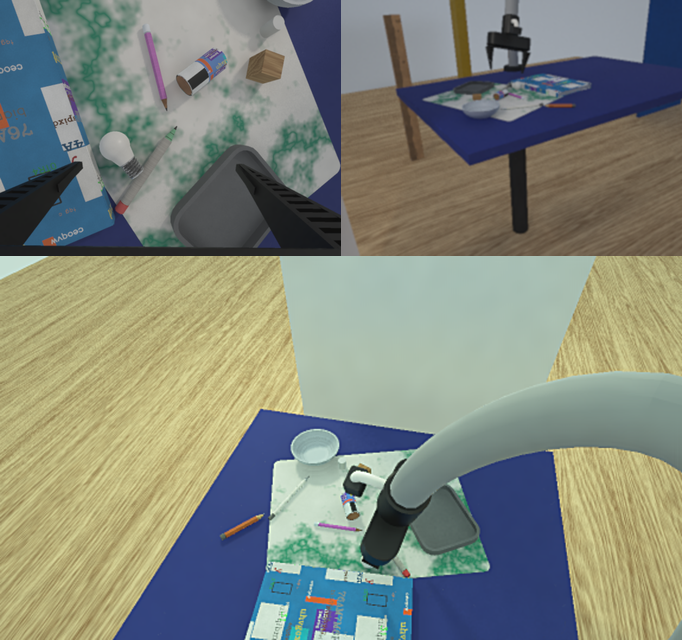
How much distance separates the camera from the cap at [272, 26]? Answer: 19.6 centimetres
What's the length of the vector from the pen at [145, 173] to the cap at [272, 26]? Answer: 21.6 centimetres
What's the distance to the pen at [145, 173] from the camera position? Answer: 17.4 centimetres
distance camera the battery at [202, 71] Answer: 16.9 centimetres
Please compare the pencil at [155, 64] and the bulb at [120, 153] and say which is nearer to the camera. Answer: The bulb
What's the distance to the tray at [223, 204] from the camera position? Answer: 20.6 centimetres
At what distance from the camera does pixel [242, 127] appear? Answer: 21.2 centimetres
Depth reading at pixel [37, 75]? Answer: 14.6 centimetres
